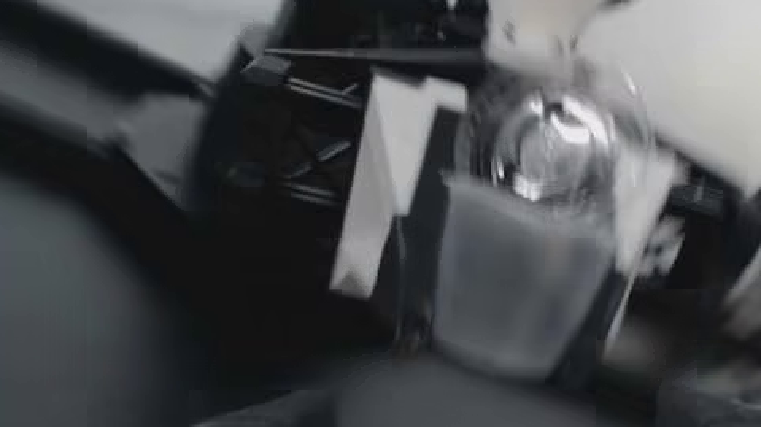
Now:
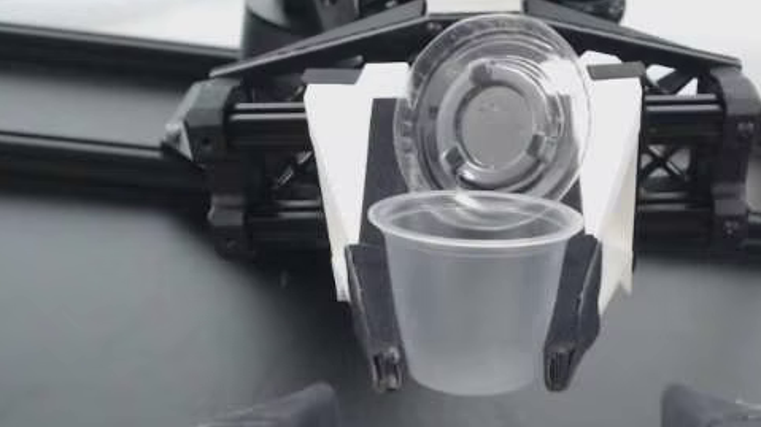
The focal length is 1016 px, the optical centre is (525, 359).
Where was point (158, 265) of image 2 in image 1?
[74, 258]
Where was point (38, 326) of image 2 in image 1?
out of view
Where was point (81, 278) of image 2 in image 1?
out of view
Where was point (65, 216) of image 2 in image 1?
out of view
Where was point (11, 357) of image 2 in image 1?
out of view
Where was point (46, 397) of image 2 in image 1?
out of view
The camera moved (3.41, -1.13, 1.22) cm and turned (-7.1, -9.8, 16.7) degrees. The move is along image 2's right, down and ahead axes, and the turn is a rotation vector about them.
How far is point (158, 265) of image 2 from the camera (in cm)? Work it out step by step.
Same point in image 1: (74, 258)
Lens distortion: small
Without the rotation = (74, 258) rotated by (7.1, 9.8, -16.7) degrees = (236, 244)
Parallax in x = 236 - 158 = 78 px
Pixels from centre = 236 - 525 = -289 px
Depth = (focal length * move right - pixels from centre * move ahead) / parallax = (1016 * 3.41 - (-289) * 1.22) / 78 = (3464.56 - (-352.58)) / 78 = 3817.14 / 78 = 48.9 cm
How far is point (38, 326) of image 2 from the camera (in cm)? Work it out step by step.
Same point in image 1: out of view, so can't triangulate
Depth ~ 44.2 cm
